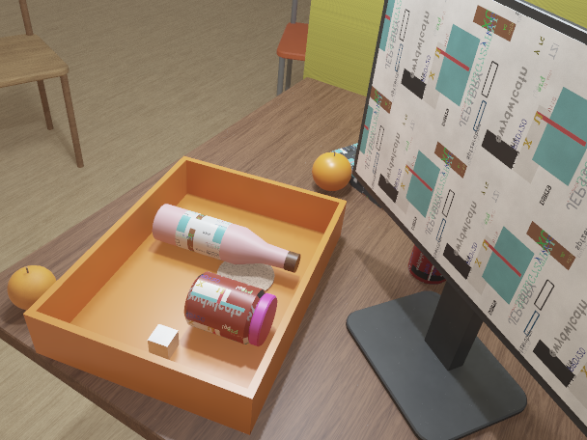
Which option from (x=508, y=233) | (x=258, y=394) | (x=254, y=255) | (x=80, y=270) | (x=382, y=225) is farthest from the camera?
(x=382, y=225)

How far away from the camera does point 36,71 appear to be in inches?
80.65

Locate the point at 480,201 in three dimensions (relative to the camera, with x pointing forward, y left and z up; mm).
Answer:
(584, -202, 20)

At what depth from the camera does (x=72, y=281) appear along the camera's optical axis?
71.3cm

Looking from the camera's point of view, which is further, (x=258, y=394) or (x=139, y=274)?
(x=139, y=274)

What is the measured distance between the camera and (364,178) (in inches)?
31.55

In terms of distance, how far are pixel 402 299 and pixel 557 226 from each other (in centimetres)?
34.7

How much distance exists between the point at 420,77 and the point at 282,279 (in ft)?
1.207

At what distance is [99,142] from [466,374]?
7.347ft

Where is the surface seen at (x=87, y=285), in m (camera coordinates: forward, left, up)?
(0.750, 0.287, -0.091)

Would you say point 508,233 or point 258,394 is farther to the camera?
point 258,394

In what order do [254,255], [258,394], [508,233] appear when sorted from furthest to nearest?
[254,255] > [258,394] > [508,233]

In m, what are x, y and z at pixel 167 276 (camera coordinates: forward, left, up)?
(0.819, 0.192, -0.086)

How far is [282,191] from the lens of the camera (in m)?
0.910

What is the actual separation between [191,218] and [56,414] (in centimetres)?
96.4

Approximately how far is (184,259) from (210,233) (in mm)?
72

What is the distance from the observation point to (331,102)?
133.2 cm

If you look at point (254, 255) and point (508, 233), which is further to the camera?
point (254, 255)

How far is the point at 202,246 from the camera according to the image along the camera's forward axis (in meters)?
0.822

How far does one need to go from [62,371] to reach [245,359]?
9.12 inches

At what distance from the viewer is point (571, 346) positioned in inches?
20.04

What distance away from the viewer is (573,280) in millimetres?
492

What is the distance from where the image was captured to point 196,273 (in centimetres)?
82.9
